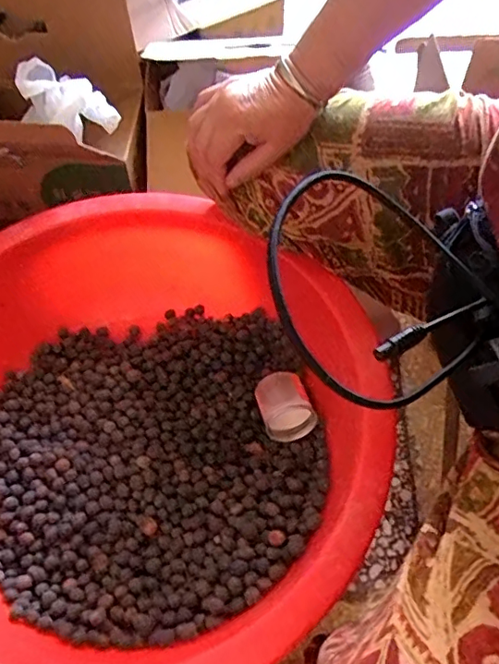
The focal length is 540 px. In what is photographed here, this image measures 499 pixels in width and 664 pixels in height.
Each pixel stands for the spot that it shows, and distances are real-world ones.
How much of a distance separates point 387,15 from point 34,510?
0.571 m

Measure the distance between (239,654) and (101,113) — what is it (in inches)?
27.95

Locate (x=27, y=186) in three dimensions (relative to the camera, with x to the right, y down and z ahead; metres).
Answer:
(-0.380, -0.249, 0.926)

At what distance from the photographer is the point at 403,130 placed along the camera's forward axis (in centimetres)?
49.4

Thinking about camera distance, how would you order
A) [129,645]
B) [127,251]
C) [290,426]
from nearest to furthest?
[129,645] → [290,426] → [127,251]

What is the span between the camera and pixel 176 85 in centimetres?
90.2

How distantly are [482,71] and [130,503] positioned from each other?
25.20 inches

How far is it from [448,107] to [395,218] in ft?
0.340

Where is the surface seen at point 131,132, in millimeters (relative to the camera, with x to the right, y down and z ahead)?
(-179, -302, 830)

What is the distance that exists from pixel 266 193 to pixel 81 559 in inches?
16.34

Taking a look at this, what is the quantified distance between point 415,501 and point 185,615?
1.329 feet

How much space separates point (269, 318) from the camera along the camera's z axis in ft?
2.188

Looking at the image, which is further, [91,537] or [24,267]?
[24,267]

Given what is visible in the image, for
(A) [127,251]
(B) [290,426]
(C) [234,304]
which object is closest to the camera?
(B) [290,426]

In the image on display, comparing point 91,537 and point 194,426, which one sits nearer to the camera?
point 91,537

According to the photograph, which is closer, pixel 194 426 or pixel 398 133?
pixel 398 133

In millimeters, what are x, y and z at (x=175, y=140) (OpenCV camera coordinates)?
(-127, -326, 935)

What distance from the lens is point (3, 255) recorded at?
61.9cm

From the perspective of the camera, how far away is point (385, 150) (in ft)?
1.625

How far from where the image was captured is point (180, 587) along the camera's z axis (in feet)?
1.666

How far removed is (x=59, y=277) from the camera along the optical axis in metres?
0.672

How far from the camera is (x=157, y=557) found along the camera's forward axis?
0.530 metres

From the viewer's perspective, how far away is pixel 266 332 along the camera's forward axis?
2.185 feet
